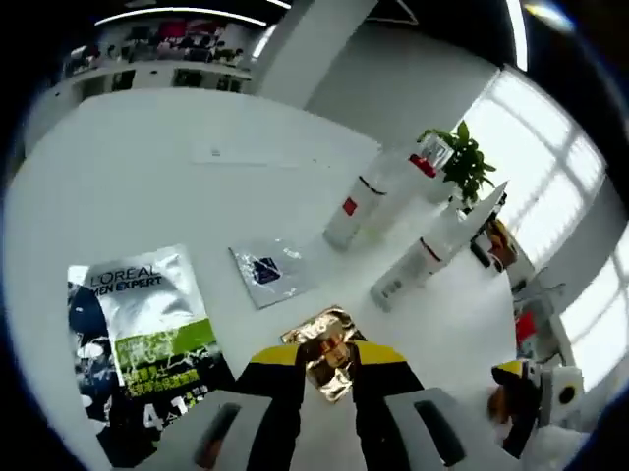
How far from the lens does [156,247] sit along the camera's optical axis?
146mm

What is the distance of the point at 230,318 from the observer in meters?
0.14

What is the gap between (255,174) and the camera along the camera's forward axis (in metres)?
0.30

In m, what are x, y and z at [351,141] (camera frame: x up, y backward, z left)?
(0.507, -0.898, -0.129)

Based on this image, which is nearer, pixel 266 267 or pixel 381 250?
pixel 266 267

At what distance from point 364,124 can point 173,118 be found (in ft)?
8.72

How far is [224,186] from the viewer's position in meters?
0.25

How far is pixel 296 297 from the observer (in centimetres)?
19.0

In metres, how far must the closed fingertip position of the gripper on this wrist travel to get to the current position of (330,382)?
0.06

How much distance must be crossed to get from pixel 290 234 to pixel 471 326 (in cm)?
35.6

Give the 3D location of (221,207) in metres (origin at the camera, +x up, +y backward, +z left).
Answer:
(0.048, -0.221, 0.121)

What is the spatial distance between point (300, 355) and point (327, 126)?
112.0 cm

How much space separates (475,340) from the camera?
0.27 metres

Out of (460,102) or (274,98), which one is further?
(274,98)

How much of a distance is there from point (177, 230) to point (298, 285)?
13.7 cm

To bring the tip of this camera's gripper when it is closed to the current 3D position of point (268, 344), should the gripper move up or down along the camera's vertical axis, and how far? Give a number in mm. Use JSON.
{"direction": "down", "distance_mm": 25}

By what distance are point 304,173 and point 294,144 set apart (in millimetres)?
161

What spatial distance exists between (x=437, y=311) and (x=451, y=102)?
2.51 metres

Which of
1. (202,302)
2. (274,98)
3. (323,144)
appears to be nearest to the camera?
(202,302)

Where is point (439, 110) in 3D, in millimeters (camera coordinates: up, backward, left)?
(1562, -1710, -1311)

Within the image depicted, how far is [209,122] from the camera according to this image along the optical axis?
1.240 feet

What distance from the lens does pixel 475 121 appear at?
1470 millimetres

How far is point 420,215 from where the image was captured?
0.57 meters

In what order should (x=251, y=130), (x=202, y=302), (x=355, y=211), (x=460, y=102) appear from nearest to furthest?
(x=202, y=302)
(x=355, y=211)
(x=251, y=130)
(x=460, y=102)

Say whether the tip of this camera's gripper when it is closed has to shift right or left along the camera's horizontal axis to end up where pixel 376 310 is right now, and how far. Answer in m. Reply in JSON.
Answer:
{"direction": "right", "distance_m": 0.062}

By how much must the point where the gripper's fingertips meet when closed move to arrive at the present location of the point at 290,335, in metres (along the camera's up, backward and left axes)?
(-0.021, -0.034, 0.025)

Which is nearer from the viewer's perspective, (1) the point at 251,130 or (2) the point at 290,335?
(2) the point at 290,335
